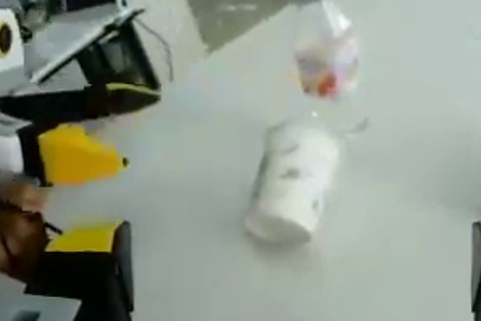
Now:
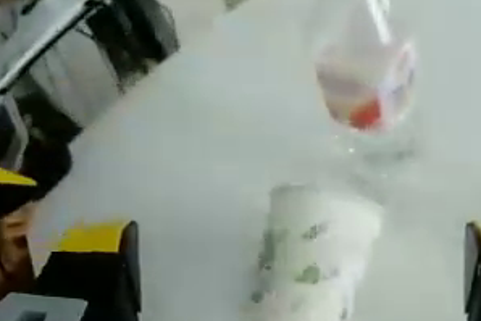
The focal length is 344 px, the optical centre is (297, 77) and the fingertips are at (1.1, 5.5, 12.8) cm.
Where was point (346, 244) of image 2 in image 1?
[317, 156]
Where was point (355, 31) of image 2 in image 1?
[320, 32]
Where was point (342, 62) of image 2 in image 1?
[312, 48]
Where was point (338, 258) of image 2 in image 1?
[311, 165]
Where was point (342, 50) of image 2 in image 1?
[312, 43]
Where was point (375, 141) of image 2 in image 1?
[332, 107]
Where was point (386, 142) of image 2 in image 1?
[342, 114]
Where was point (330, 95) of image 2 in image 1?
[303, 75]
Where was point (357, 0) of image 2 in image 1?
[320, 12]
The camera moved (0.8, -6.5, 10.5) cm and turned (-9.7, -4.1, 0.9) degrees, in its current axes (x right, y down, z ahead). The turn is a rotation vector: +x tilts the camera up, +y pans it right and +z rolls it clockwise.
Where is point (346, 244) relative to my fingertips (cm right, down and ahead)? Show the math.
In image 1: (317, 156)
Lens distortion: too large to triangulate
Depth by eye ≈ 15.5 cm
Right of the camera ≈ 2.4 cm
Down from the camera ≈ 8.3 cm
Offset = (right, down, depth) − fingertips = (2.4, 8.3, 15.5) − (1.1, 5.5, 12.8) = (1.3, 2.8, 2.7) cm
Between the fingers? no
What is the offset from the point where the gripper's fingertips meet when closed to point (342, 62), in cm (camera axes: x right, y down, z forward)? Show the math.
In image 1: (312, 48)
Lens distortion: small
With the camera's turn undone = (312, 48) rotated by (9.7, 4.1, -0.9) degrees = (337, -13)
Disparity in y = -13 − 62 = -75 px
Pixels from centre = -13 − 77 = -90 px
Depth = (focal length × move down − pixels from centre × move ahead) / disparity = (344 × (-6.5) − (-90) × 10.5) / (-75) = (-2236 − (-945)) / (-75) = -1291 / (-75) = 17.2 cm
Right of the camera = (x − centre x) × depth / focal length = (342 − 297) × 17.2 / 344 = 2.2 cm
Down from the camera = (y − centre y) × depth / focal length = (62 − 77) × 17.2 / 344 = -0.8 cm
Offset = (right, down, depth) − fingertips = (2.2, -0.8, 17.2) − (1.1, 5.5, 12.8) = (1.1, -6.3, 4.4) cm
Between the fingers? no
